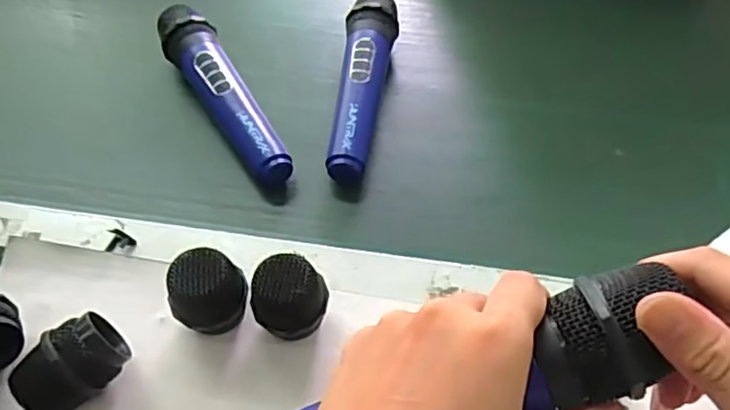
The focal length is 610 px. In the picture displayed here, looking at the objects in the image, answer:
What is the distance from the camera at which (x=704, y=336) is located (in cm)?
19.8

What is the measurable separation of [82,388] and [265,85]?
333 mm

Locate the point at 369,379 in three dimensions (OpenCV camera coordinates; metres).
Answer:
(0.002, 0.061, 0.212)

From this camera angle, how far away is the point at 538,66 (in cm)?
60.7

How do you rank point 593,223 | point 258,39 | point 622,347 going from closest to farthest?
point 622,347, point 593,223, point 258,39

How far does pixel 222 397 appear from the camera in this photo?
39.1 centimetres

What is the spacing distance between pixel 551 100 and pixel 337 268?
275mm

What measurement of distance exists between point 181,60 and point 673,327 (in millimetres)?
464

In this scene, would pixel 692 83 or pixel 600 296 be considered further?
pixel 692 83

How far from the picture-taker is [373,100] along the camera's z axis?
0.53 metres

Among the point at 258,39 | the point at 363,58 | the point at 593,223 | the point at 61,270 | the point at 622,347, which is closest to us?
the point at 622,347

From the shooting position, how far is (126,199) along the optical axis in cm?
48.8

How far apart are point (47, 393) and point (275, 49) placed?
391 millimetres

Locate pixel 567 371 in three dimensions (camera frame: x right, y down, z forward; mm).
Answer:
(75, 61, 220)

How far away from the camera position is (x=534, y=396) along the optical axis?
0.729ft

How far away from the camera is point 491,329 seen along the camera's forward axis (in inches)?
8.05

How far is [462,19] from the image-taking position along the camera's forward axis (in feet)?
2.11

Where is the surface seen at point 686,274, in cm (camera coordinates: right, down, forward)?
(12.6, 2.7, 23.4)

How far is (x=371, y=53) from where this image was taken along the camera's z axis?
54.1cm

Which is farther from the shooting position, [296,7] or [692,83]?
[296,7]

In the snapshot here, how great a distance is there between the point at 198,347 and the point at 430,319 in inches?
9.41

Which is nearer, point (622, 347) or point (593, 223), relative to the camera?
point (622, 347)

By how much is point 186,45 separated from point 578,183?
0.36 meters
